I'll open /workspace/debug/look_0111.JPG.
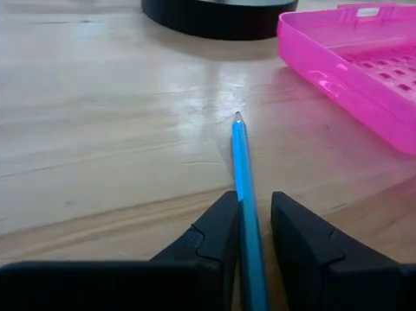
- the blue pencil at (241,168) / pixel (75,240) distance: 6 centimetres
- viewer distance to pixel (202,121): 12 centimetres
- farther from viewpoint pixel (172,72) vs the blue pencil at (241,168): pixel (172,72)
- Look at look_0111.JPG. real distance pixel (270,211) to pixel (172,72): 9 centimetres
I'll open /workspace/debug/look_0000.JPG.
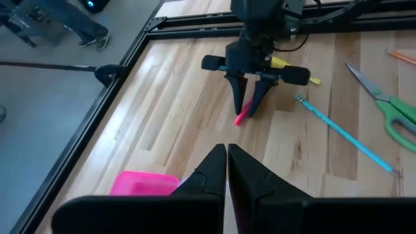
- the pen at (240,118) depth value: 40 centimetres
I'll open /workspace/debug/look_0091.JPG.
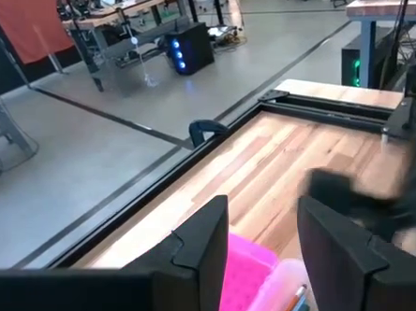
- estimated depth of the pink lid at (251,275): 41 centimetres
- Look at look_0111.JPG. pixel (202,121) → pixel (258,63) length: 7 centimetres
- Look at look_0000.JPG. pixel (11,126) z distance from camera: 225 centimetres
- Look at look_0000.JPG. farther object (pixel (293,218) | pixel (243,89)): pixel (243,89)
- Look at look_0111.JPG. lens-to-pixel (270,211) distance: 9 centimetres
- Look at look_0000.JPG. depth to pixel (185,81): 51 centimetres
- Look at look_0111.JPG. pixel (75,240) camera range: 9 centimetres
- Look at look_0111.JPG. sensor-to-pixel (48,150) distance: 11 centimetres
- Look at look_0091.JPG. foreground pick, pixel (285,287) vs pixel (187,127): pixel (285,287)
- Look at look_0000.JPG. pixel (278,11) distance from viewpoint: 32 centimetres
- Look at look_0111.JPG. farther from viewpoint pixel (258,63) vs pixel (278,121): pixel (258,63)
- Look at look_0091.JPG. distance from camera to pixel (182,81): 366 centimetres
